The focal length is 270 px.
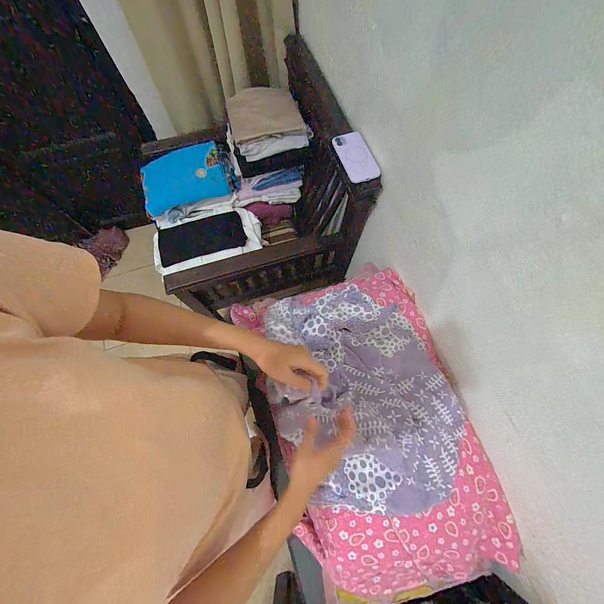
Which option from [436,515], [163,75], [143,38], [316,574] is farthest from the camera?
[316,574]

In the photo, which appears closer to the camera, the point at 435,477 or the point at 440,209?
the point at 435,477

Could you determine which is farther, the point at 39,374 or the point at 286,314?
the point at 286,314

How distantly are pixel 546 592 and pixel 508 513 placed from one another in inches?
6.20

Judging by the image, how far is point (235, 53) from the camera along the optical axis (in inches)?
28.68

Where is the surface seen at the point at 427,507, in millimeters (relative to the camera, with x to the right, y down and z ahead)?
(253, 416, 548)

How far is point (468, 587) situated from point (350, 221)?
102.0cm

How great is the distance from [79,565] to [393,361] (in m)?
0.556

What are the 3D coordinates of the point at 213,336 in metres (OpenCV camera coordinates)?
(-0.128, 0.050, 0.392)

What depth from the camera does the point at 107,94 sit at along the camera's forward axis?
2.996 ft

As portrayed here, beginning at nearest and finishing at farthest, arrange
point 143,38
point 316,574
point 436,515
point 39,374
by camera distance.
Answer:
point 39,374 → point 436,515 → point 143,38 → point 316,574

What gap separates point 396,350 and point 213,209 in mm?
840

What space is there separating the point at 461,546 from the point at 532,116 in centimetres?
88.5

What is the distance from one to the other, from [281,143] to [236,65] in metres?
0.231

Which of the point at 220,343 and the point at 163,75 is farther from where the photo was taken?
the point at 163,75

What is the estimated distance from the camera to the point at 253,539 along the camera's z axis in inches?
13.85

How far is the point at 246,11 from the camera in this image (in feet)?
1.912

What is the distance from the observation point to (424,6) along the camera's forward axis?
462mm

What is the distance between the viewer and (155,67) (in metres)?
0.792

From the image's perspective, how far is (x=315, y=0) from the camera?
66.3 cm

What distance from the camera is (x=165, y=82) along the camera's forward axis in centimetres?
82.6

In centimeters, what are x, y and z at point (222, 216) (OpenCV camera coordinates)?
(-29.0, -31.2, 98.9)

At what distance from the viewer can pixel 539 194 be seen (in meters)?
0.626
